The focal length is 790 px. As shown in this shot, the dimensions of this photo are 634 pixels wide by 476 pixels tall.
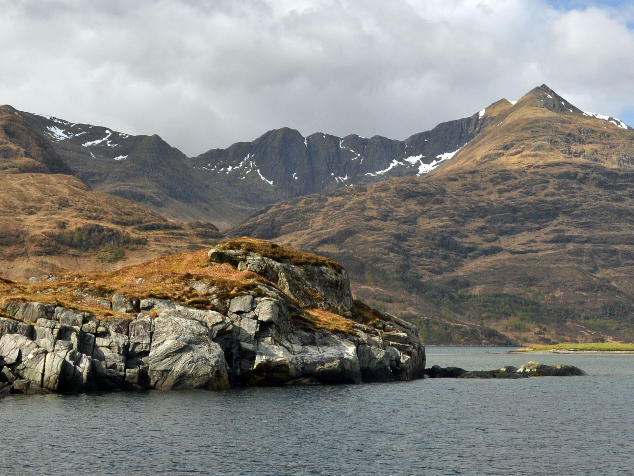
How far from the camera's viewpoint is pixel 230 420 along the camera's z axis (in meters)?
68.9

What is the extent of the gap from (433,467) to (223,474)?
13.0 m

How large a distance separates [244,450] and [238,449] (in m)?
0.57

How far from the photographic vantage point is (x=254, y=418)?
71.0 meters

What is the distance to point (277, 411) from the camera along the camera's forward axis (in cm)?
7722

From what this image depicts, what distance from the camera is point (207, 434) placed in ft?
199

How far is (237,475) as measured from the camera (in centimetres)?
4468

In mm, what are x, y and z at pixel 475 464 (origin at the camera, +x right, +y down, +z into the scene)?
(10118, 14473, 49011)

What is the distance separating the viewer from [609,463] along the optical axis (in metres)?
49.3

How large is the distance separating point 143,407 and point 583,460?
148 feet

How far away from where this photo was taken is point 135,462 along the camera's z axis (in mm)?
48487

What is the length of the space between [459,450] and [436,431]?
1062cm

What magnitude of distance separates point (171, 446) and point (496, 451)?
22839 millimetres

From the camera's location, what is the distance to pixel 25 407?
254 feet

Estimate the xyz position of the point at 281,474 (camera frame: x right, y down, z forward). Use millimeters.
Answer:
(-2078, 13773, 45348)

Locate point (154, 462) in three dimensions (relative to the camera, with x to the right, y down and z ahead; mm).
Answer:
(-9994, 13867, 48419)

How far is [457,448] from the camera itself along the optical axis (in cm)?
5610

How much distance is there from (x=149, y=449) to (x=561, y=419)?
4158cm

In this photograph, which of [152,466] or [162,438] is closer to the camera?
[152,466]
